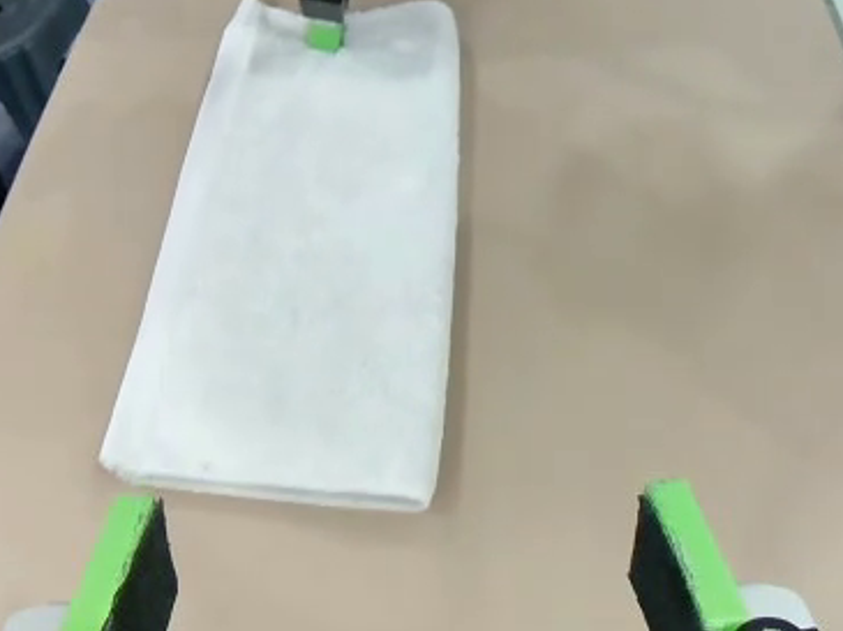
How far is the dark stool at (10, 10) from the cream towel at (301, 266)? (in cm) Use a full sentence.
From the dark stool at (10, 10) to the cream towel at (301, 266) it is 112.9 cm.

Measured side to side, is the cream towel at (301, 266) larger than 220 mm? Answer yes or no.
no

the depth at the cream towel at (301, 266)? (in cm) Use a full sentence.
Measured from the camera, the cream towel at (301, 266) is 47.6 cm away.

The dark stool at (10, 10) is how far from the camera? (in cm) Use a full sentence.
In camera coordinates, the dark stool at (10, 10) has a depth of 129.7 cm.

